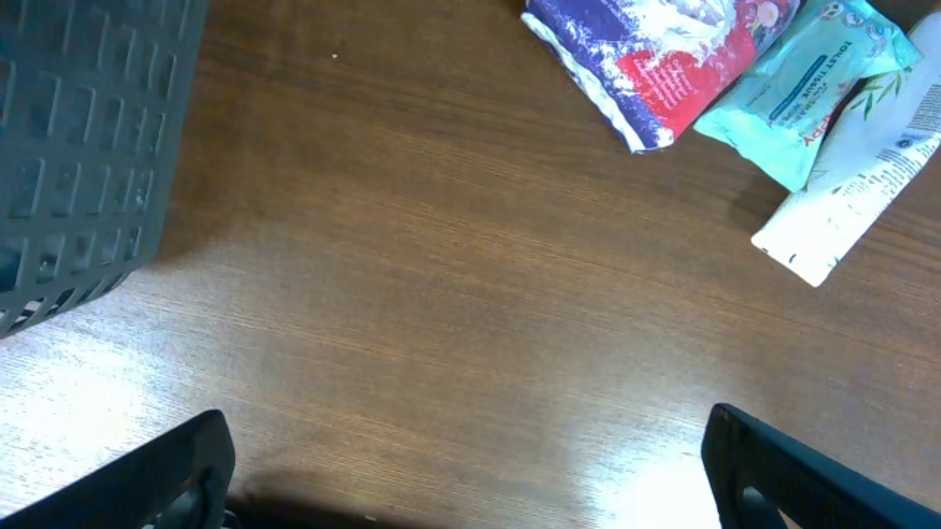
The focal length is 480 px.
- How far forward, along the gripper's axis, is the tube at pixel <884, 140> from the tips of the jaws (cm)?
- About 25.2 cm, forward only.
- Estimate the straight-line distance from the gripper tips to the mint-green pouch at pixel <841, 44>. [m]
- It measures 0.365 m.
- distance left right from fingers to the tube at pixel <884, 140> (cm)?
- Looks like 27.7 cm right.
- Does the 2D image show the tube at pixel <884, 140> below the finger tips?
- No.
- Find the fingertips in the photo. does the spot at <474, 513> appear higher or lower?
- In the photo, the spot at <474, 513> appears lower than the fingertips.
